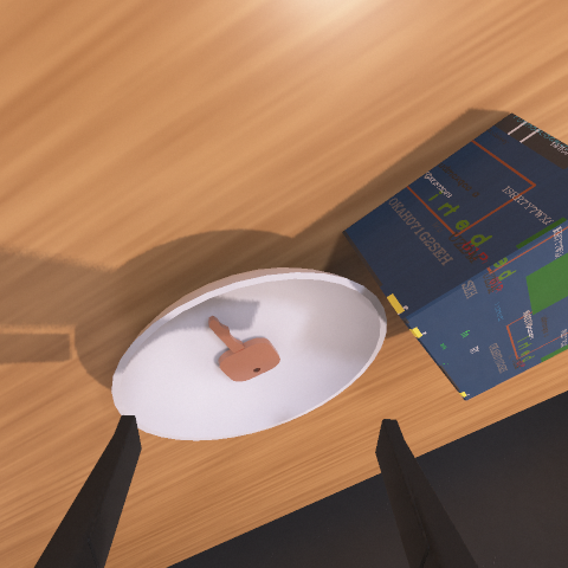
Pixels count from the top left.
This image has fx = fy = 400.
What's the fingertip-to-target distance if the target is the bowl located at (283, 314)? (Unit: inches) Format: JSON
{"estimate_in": 2.4}
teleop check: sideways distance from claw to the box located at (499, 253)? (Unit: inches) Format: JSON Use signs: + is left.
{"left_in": -2.9}
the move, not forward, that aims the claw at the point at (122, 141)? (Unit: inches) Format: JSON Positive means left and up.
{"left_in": 1.5, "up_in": 3.7}
